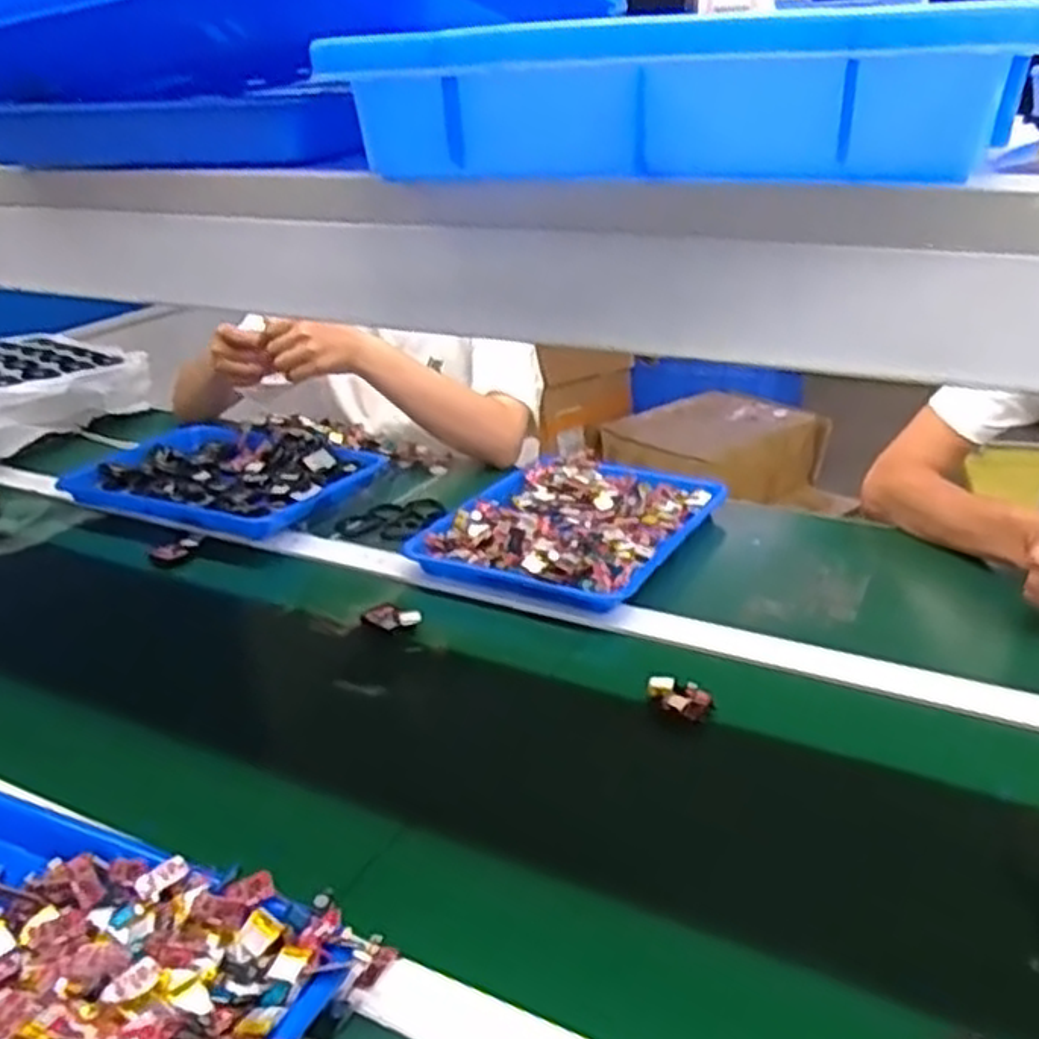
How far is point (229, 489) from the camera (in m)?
1.188
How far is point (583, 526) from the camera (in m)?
1.042
